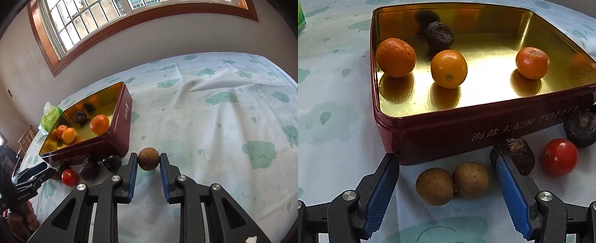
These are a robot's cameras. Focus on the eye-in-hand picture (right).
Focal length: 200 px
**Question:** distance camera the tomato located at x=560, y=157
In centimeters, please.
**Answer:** about 12.7 cm

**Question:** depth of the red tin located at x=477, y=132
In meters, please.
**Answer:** about 0.131 m

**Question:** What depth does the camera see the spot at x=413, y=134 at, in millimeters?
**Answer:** about 111 mm

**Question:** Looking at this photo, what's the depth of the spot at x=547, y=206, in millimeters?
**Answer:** about 69 mm

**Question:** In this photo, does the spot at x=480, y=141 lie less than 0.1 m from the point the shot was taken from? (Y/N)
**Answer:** N

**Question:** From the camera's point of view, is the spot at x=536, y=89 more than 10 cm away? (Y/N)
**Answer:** Y

